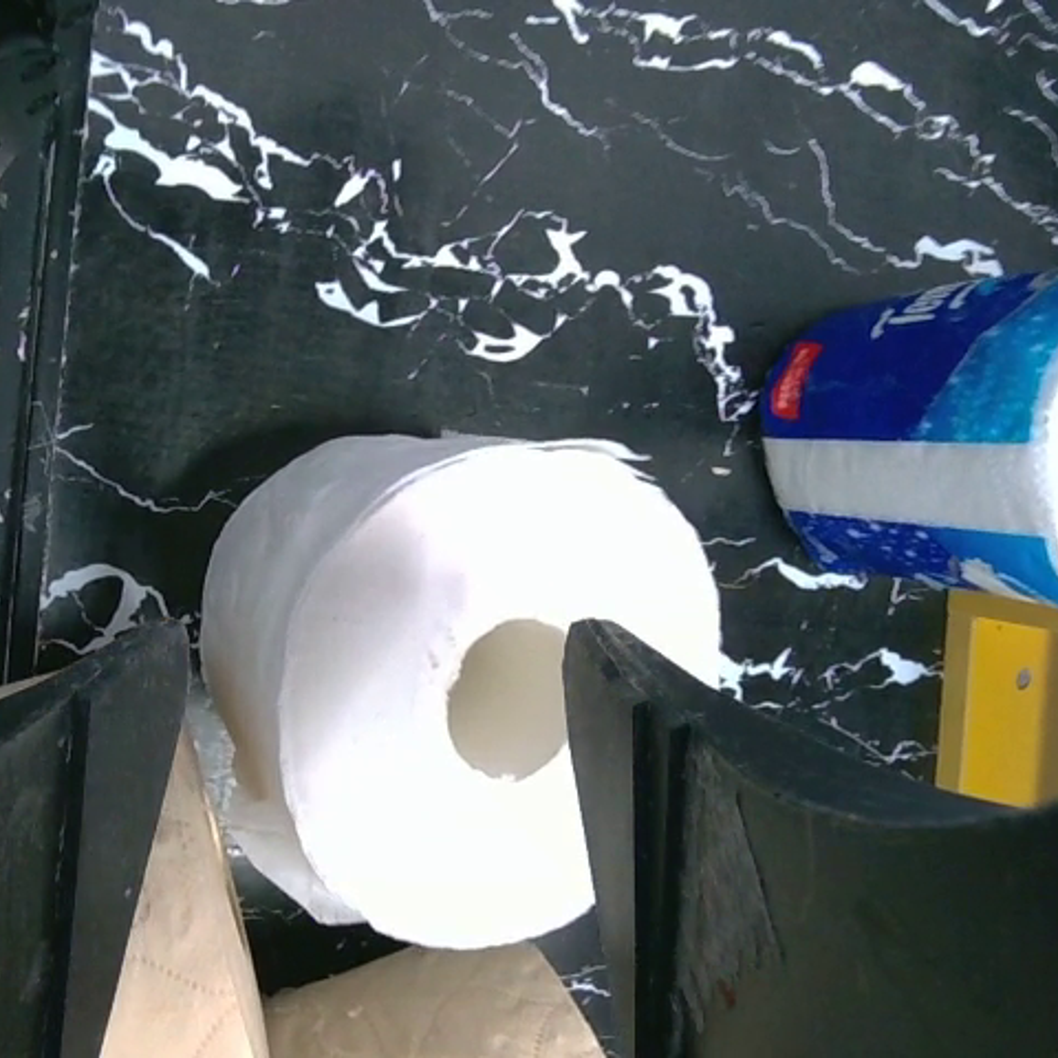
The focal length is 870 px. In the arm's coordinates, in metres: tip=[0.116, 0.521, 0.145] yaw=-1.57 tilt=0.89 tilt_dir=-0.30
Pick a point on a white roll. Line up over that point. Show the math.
White roll: at (400, 585)
Spot straight below the gripper: (340, 618)
Offset right in the image ≈ 0.013 m
Offset up in the image ≈ 0.006 m
Image right, in the arm's axes = (cos(yaw), sin(yaw)) = (cos(-1.57), sin(-1.57)) = (0.001, -1.000)
Image up, in the arm's axes = (-sin(yaw), cos(yaw)) = (1.000, 0.001)
Move = offset right · image right + offset up · image up = 0.013 · (0.001, -1.000) + 0.006 · (1.000, 0.001) = (0.006, -0.013) m
Target = tip + move = (0.116, 0.521) + (0.006, -0.013) = (0.122, 0.508) m
Distance to move = √(0.006² + (-0.013)²) = 0.014 m
Already lined up (within 0.02 m)? 0.014 < 0.02, so yes
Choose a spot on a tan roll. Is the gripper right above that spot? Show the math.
Tan roll: at (417, 1003)
Spot straight below the gripper: (340, 618)
Offset right in the image ≈ 0.038 m
Offset up in the image ≈ -0.118 m
Image right, in the arm's axes = (cos(yaw), sin(yaw)) = (cos(-1.57), sin(-1.57)) = (0.001, -1.000)
Image up, in the arm's axes = (-sin(yaw), cos(yaw)) = (1.000, 0.001)
Move = offset right · image right + offset up · image up = 0.038 · (0.001, -1.000) + (-0.118) · (1.000, 0.001) = (-0.118, -0.038) m
Target = tip + move = (0.116, 0.521) + (-0.118, -0.038) = (-0.002, 0.483) m
Distance to move = √((-0.118)² + (-0.038)²) = 0.124 m
Lined up (within 0.02 m)? 0.124 ≥ 0.02, so no
